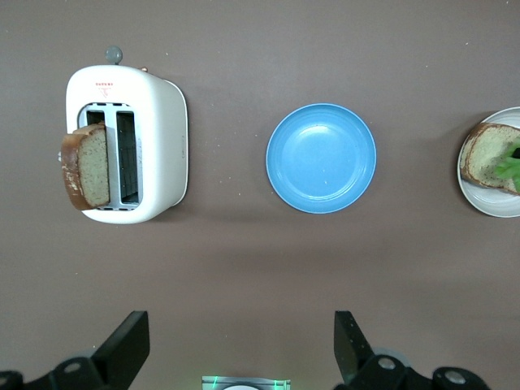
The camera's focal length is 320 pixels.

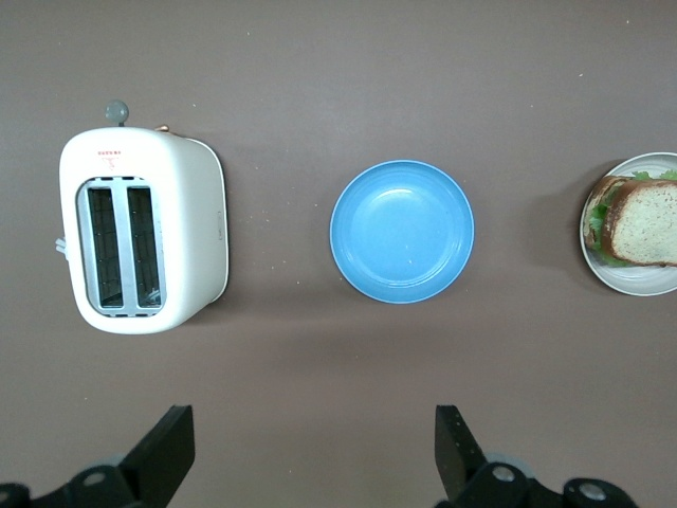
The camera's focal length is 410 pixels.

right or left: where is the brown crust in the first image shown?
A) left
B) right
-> A)
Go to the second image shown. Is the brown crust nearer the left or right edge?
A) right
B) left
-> A)
